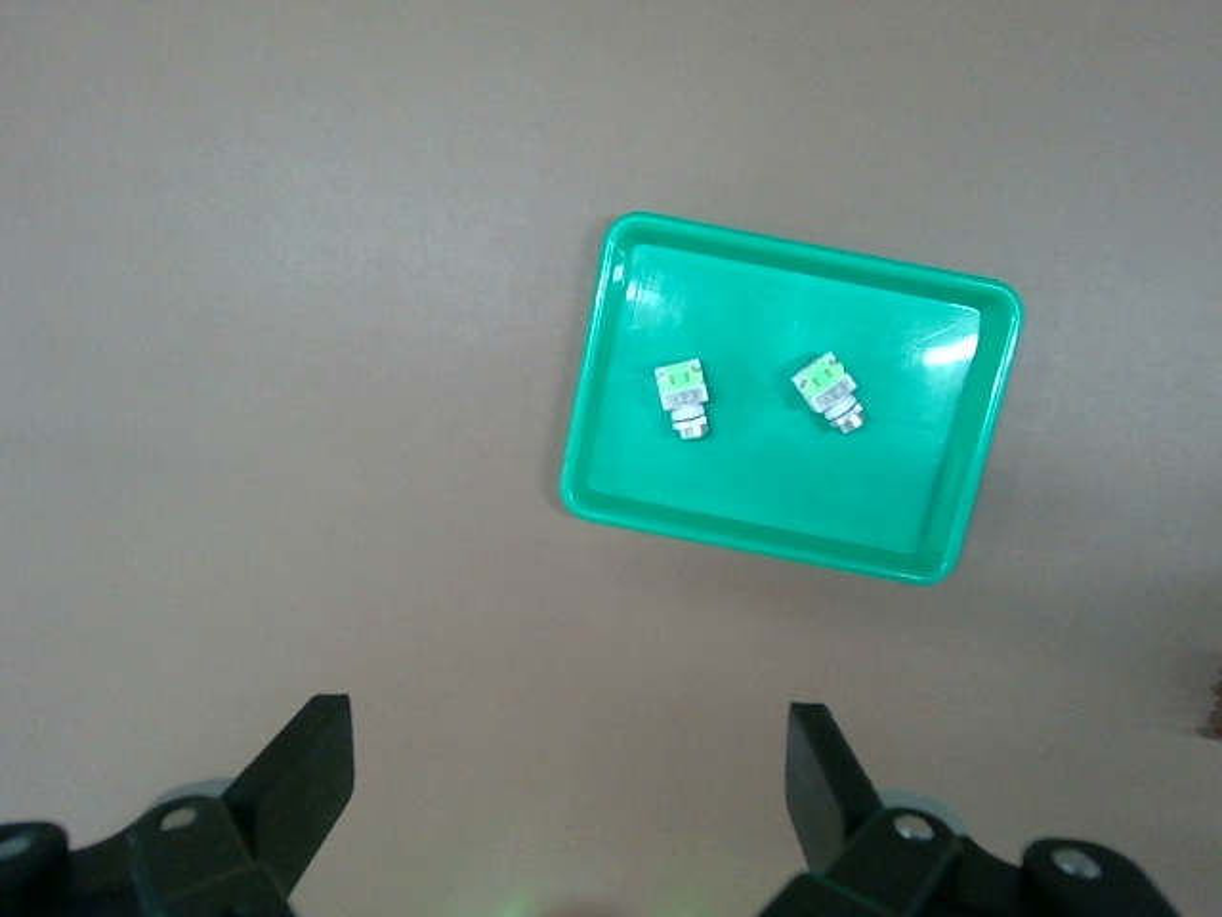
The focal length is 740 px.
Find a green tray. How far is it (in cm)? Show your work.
Location: (875, 497)
Edge pixels: (585, 360), (990, 439)
Span in the image = √((990 - 585)² + (439 - 360)²) = 413 px
Physical span ≈ 33.5 cm
Depth = focal length · physical span / span in the image = 740 · 33.5 / 413 = 60.0 cm
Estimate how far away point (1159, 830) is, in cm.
67.3
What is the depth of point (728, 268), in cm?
60.6
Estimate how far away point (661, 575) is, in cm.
65.3
